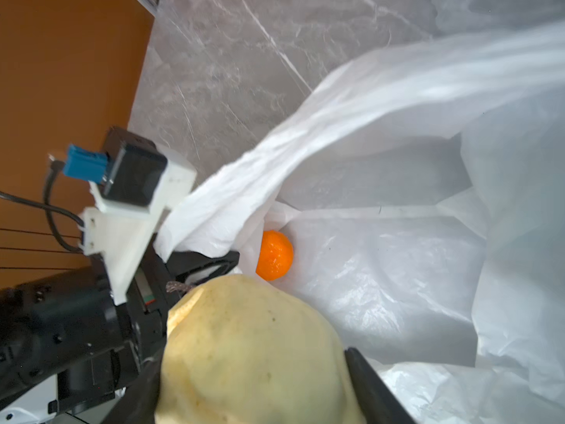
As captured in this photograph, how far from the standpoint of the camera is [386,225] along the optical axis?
1.037ft

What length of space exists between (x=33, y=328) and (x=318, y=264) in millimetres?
278

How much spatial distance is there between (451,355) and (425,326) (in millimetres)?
30

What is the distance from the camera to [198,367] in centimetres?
8.2

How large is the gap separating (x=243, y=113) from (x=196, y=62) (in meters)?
0.196

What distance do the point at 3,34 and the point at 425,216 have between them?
0.770 metres

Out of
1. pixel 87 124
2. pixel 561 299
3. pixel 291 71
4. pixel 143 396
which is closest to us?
pixel 143 396

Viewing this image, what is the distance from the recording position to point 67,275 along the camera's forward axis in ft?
0.504

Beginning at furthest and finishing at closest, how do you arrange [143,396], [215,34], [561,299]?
1. [215,34]
2. [561,299]
3. [143,396]

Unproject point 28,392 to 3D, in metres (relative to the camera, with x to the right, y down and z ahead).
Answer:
(-0.293, 0.195, 0.275)

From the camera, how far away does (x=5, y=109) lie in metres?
0.462

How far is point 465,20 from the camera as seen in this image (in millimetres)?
322

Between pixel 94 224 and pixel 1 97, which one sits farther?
pixel 1 97

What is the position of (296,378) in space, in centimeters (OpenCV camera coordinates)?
(0.4, 4.9, 8.3)

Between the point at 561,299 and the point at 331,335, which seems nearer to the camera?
the point at 331,335

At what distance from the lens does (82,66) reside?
55.9cm

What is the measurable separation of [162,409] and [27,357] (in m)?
0.122

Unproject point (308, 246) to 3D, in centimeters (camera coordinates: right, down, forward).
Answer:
(3.2, 4.3, 35.3)

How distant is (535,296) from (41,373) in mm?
381

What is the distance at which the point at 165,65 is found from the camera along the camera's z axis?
0.585 metres

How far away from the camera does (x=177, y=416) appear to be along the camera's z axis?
0.247 feet

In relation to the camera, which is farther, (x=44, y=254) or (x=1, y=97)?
(x=44, y=254)

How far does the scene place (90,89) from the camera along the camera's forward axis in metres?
0.576
